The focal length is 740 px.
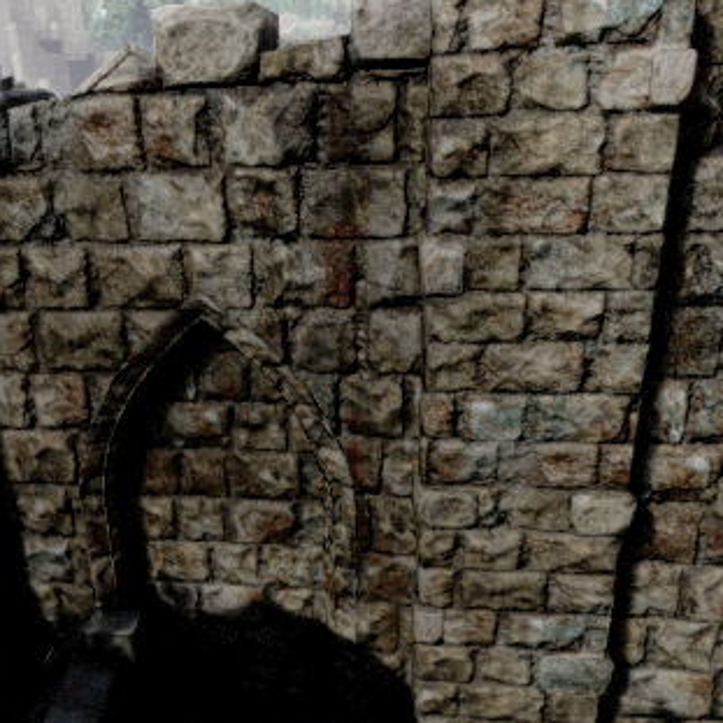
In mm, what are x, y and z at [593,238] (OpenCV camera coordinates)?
(1286, -711, 4423)

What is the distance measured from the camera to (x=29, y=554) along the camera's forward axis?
5.78 m

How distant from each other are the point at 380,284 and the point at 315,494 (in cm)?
186

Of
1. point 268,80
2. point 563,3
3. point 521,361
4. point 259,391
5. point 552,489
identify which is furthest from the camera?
point 259,391

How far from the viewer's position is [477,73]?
4.07 m

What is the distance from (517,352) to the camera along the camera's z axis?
4696mm

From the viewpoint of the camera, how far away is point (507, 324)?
463cm

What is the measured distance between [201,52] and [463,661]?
4.54m

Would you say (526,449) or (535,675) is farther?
(535,675)

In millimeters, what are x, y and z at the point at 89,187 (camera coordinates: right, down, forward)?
(-1789, -1147, 4626)

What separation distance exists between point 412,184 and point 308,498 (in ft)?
8.47

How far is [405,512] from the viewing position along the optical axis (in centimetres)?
556

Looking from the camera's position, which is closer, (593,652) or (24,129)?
(24,129)

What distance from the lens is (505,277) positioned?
4.51 metres

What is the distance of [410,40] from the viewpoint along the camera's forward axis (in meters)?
4.28

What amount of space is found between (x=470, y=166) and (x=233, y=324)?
1.84m

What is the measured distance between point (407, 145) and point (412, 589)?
3202mm

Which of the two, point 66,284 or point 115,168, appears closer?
point 115,168

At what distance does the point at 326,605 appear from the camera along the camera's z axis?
6163 millimetres

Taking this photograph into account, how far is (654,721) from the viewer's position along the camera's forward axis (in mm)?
6264

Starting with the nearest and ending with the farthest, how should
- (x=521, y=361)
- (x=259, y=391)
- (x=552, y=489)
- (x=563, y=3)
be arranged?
(x=563, y=3), (x=521, y=361), (x=552, y=489), (x=259, y=391)

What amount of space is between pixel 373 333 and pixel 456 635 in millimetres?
2271

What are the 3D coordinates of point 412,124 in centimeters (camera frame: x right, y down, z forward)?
(29, -144, 450)
